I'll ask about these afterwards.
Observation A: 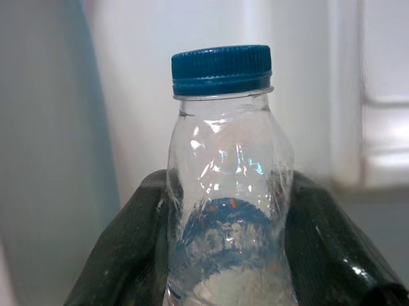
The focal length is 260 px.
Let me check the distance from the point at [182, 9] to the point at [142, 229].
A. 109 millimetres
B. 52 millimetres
A
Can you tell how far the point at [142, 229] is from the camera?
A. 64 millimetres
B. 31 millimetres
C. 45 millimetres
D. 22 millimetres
A
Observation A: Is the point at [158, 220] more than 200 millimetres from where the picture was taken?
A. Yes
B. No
B
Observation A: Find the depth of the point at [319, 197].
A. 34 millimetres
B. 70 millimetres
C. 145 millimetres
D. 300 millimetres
B
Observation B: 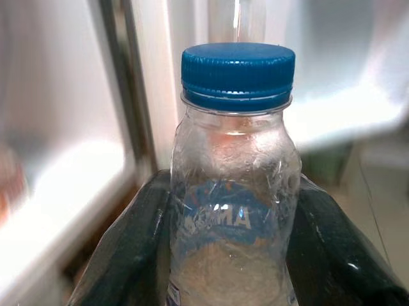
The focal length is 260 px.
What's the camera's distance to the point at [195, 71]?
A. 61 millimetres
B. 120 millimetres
A
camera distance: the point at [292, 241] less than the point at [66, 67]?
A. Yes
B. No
A
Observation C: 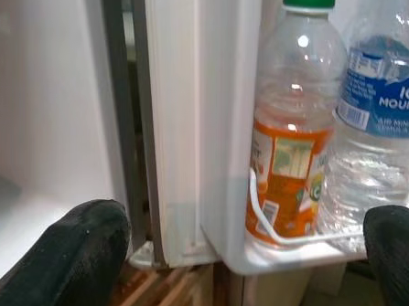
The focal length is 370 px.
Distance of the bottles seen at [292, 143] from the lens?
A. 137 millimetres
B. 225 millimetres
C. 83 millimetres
B
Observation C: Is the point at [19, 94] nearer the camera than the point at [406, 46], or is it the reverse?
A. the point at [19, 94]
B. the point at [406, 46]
B
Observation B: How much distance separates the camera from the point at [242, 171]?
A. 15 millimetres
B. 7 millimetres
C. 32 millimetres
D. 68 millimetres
D
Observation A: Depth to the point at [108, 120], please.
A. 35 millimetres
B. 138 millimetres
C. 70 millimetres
B
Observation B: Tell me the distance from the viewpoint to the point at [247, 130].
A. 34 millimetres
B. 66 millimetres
B
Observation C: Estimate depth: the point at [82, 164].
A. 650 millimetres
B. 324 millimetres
B
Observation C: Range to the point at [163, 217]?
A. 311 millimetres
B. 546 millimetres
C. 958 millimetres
A
